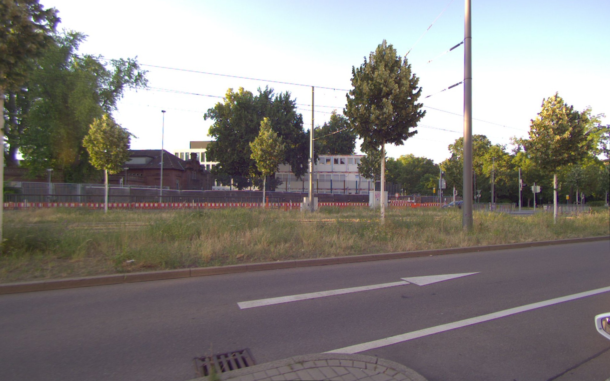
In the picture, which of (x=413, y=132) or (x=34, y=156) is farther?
(x=34, y=156)

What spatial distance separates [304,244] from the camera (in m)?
7.90

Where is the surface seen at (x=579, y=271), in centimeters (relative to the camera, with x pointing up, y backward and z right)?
(-155, -640, 558)

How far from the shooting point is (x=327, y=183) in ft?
177

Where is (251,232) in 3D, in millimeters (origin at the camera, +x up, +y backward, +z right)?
(-1028, -8369, -1503)

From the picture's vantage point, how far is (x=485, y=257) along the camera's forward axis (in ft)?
24.5

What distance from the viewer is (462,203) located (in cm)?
1212

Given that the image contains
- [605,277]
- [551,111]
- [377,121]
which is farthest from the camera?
[551,111]

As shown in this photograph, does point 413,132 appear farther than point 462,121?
No

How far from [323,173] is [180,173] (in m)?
28.1

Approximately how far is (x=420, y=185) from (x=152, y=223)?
69496mm

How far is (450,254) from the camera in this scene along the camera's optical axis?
7.81 metres

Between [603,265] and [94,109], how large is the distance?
44.1 metres

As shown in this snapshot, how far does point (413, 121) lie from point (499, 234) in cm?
460

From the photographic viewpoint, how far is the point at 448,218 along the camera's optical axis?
14766mm

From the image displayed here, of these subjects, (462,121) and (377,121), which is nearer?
(377,121)

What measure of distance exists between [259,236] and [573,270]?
697 centimetres

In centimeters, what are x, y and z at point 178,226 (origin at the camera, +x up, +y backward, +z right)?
(-95, -918, -378)

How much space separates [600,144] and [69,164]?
99766 mm

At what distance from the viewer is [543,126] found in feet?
47.0

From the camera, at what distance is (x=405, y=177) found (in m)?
80.0

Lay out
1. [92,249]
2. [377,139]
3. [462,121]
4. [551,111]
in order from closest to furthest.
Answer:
[92,249], [377,139], [462,121], [551,111]

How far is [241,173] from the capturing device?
68.8 metres
